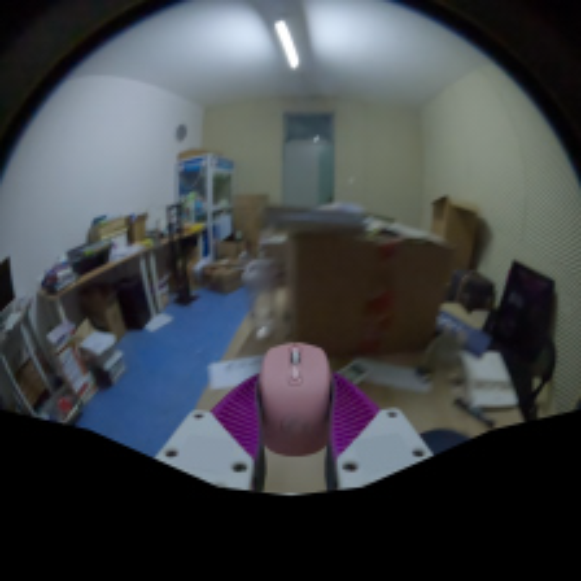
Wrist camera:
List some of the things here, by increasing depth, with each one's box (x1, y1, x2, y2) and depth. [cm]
1. large cardboard box: [288, 233, 454, 355]; 49.9 cm
2. white paper sheet: [208, 355, 265, 389]; 50.5 cm
3. large cardboard box: [78, 285, 127, 340]; 148.7 cm
4. large cardboard box: [431, 197, 477, 270]; 166.1 cm
5. black computer tower: [117, 278, 150, 329]; 173.4 cm
6. black metal stand: [166, 205, 197, 306]; 244.8 cm
7. large cardboard box: [202, 259, 244, 293]; 261.8 cm
8. white shelving unit: [176, 153, 233, 262]; 291.3 cm
9. large cardboard box: [215, 241, 246, 259]; 315.4 cm
10. large cardboard box: [233, 195, 270, 257]; 325.9 cm

